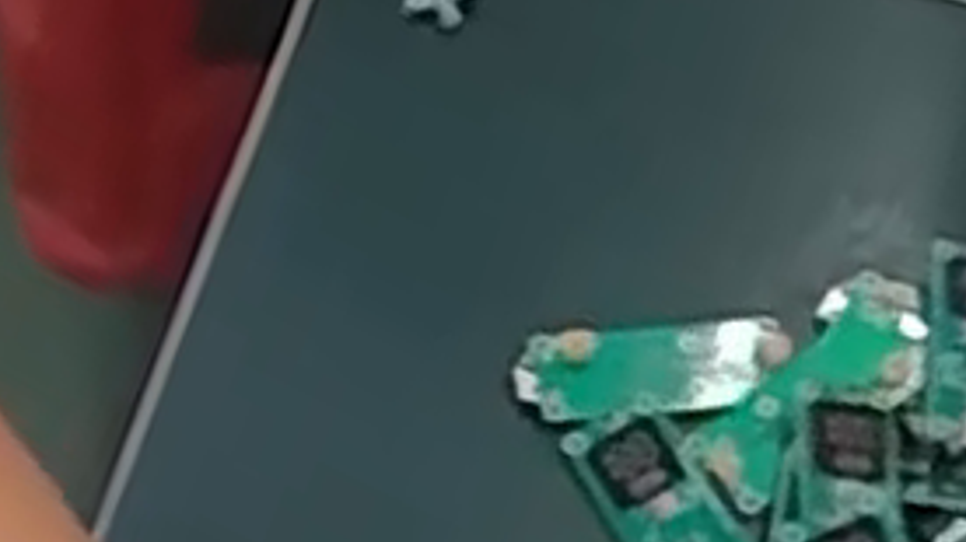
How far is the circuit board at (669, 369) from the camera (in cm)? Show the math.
Edge pixels: (510, 372), (790, 352)
Real span ≈ 5.3 cm
Span in the image = √((790 - 510)² + (372 - 352)²) = 281 px
Focal length ≈ 2220 px
Depth = focal length × real span / span in the image = 2220 × 5.3 / 281 = 41.9 cm
